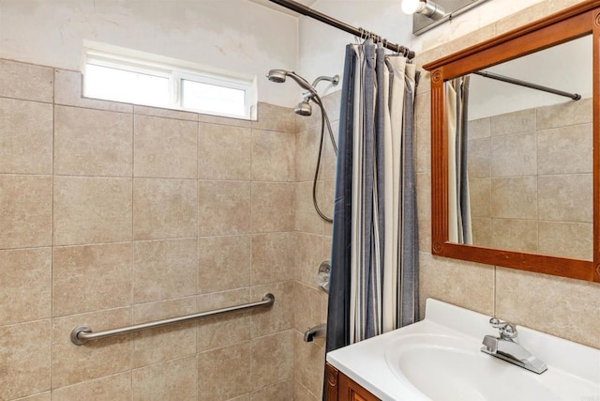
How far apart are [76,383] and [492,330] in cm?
169

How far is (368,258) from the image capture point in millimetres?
1145

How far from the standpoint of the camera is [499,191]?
104cm

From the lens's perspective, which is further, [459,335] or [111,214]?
[111,214]

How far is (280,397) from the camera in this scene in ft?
6.23

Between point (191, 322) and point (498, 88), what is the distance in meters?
1.70

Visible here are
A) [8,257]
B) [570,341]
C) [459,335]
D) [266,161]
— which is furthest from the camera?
[266,161]

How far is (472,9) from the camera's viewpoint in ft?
3.61

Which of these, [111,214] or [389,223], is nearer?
[389,223]

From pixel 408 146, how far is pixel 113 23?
1.44 m

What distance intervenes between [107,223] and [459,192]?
1.50 metres

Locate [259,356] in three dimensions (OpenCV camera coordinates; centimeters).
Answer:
(-24, 91, 183)

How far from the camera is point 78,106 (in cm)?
137

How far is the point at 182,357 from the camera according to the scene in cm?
161

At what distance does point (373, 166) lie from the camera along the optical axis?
115 centimetres

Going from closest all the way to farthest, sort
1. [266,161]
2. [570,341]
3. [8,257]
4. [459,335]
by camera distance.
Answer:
1. [570,341]
2. [459,335]
3. [8,257]
4. [266,161]

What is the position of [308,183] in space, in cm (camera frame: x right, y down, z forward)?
(5, -10, 184)

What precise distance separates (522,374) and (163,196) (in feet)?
5.10

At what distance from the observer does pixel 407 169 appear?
3.99 feet

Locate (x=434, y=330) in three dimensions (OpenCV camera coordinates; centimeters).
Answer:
(48, 46, 111)

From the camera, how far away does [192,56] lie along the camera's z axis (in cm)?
164

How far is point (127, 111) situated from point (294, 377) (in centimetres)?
178

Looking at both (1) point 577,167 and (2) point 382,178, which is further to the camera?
(2) point 382,178
